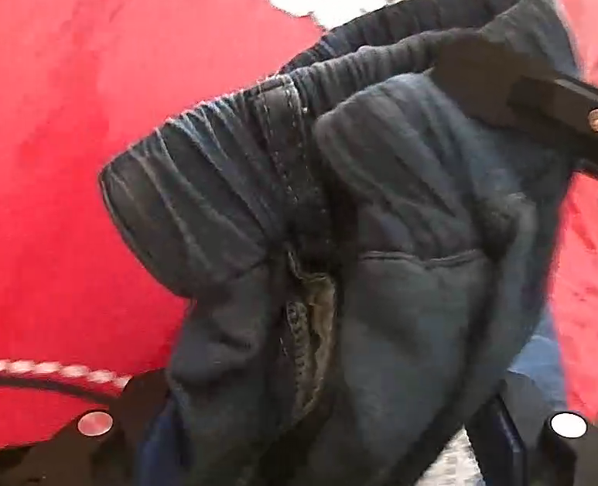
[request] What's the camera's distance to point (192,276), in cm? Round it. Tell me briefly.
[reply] The estimated depth of point (192,276) from the camera is 10cm.
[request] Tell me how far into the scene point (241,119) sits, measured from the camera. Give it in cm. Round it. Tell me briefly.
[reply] The distance from the camera to point (241,119) is 10cm.
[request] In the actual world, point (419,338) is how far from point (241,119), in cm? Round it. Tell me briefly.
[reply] Point (419,338) and point (241,119) are 6cm apart.
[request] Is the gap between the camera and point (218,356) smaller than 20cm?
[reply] Yes.
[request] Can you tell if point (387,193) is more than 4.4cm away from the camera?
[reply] Yes.
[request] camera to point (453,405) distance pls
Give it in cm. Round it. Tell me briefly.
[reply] Point (453,405) lies at roughly 9cm from the camera.
